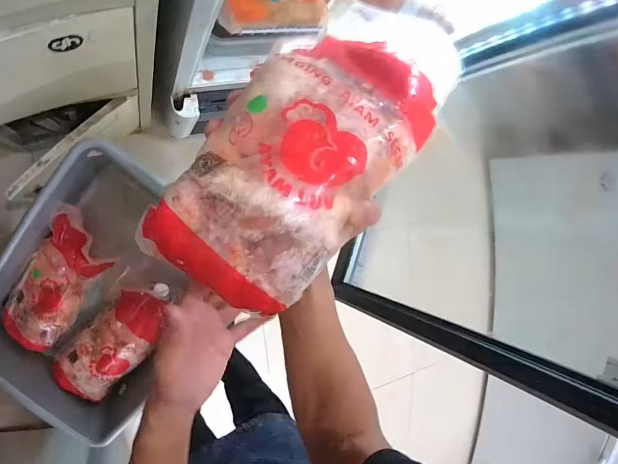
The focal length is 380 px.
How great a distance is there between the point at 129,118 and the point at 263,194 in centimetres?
65.2

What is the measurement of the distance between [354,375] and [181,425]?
6.70 inches

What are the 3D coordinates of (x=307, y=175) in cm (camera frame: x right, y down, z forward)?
(0.0, -3.5, 24.0)

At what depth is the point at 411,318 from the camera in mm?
612

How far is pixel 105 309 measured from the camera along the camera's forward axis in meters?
0.59

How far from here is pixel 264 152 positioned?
0.783 ft

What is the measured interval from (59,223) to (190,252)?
17.57 inches

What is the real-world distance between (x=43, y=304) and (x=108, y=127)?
0.38m

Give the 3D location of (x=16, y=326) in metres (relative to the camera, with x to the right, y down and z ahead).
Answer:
(-0.503, 0.166, 0.510)

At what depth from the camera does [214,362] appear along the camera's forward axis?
323 mm

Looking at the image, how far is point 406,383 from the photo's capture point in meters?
1.37

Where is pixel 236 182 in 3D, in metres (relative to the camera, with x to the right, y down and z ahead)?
(-0.044, -0.030, 0.229)

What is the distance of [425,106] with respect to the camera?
0.30m

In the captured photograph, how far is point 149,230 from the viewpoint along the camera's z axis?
24.0 cm

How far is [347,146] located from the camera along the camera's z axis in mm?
251

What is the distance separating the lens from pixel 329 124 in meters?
0.25
